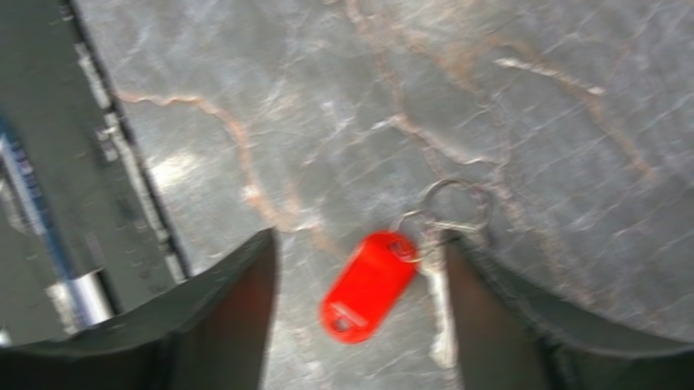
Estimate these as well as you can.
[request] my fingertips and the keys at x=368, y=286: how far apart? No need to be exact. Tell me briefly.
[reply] 3 cm in a straight line.
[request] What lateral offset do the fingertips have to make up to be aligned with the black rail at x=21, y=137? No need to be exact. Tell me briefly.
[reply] Just about 16 cm left.
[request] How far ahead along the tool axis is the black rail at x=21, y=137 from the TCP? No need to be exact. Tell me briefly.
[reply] Roughly 8 cm ahead of the tips.
